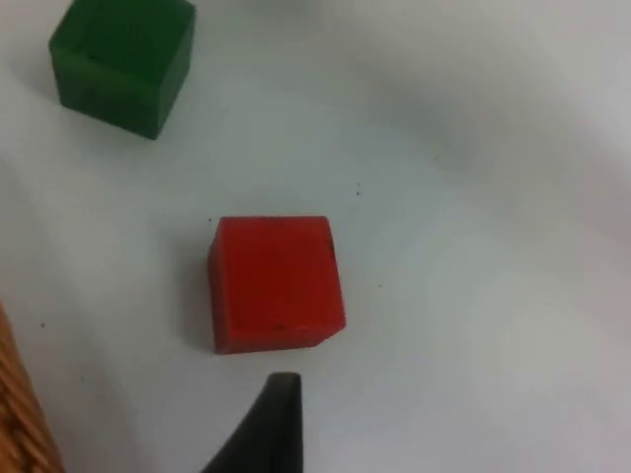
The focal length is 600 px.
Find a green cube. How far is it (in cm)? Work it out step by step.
Position in the image: (122, 61)
Edges: (57, 27), (185, 77)
Apparent span = √((185 - 57)² + (77 - 27)²) = 137 px
True span ≈ 6.4 cm
Distance from the camera = focal length · true span / apparent span = 600 · 6.4 / 137 = 28.0 cm
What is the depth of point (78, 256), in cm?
27.5
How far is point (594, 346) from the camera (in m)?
0.335
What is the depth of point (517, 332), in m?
0.324
